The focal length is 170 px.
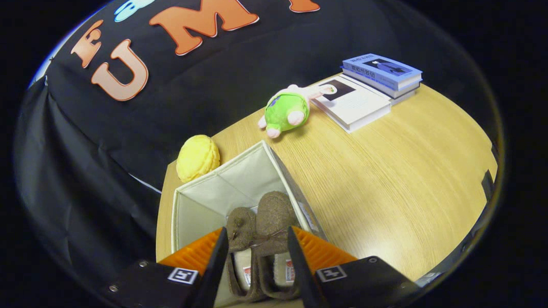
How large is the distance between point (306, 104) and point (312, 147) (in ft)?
0.437

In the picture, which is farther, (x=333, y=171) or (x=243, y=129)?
(x=243, y=129)

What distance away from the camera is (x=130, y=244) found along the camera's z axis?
501 millimetres

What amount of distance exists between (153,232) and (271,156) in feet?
3.332

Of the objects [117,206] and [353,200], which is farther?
[117,206]

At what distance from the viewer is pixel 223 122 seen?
0.752 metres

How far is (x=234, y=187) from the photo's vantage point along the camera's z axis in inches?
11.24

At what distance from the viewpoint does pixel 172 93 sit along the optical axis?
0.575 metres

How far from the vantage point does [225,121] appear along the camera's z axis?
748mm

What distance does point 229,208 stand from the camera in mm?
331

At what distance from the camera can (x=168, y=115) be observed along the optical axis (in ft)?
2.110

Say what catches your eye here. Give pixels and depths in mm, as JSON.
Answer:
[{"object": "open storage box", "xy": [212, 195], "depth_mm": 291}, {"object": "yellow plush", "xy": [198, 158], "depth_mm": 482}, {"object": "wooden table", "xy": [386, 185], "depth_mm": 274}, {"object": "green plush toy", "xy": [286, 110], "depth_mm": 400}]

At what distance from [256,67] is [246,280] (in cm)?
77.2

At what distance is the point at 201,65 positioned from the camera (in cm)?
52.9

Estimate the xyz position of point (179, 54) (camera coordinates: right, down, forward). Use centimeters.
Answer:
(-34.9, -45.1, 46.4)

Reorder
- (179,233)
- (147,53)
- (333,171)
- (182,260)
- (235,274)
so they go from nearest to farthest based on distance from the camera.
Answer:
(182,260) → (179,233) → (235,274) → (333,171) → (147,53)

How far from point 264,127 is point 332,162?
0.273 meters

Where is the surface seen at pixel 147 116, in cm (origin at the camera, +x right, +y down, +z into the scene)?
(-58.1, -21.3, 60.7)
